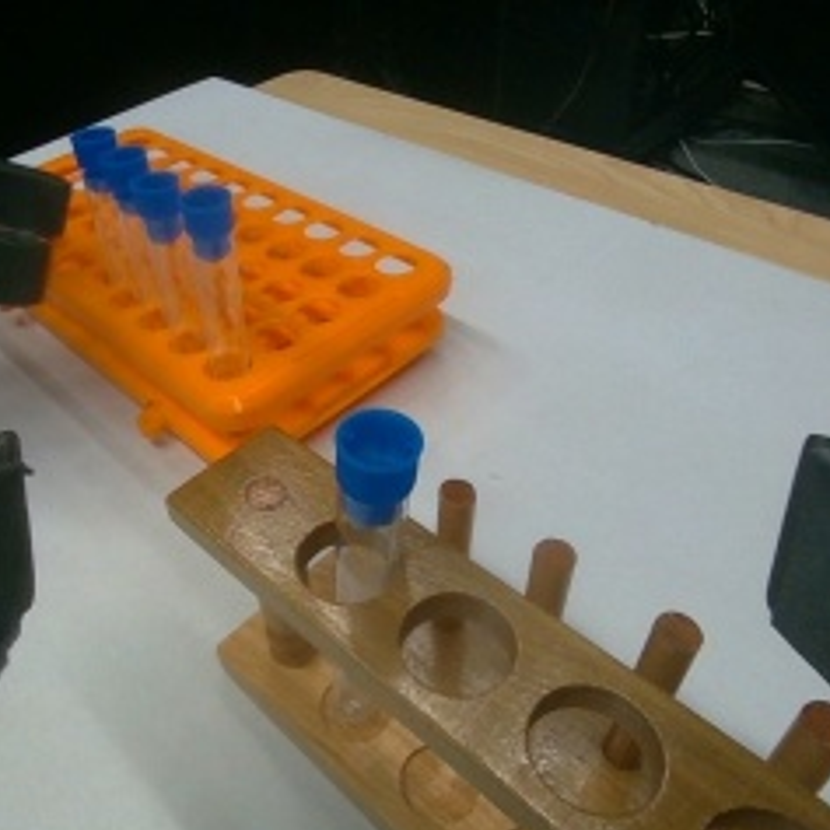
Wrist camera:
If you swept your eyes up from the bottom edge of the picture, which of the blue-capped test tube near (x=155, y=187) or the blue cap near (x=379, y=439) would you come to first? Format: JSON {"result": "the blue cap"}
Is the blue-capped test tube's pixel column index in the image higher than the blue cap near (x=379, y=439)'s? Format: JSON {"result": "no"}
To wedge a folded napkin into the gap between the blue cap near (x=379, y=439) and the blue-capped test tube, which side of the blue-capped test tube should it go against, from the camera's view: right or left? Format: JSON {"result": "right"}
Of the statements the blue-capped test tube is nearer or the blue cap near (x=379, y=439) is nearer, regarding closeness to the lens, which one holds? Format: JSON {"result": "the blue cap is nearer"}
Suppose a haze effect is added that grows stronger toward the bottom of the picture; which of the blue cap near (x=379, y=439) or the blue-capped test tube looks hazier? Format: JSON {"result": "the blue cap"}
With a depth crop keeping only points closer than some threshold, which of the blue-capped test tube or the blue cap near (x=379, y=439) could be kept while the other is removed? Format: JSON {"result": "the blue cap"}
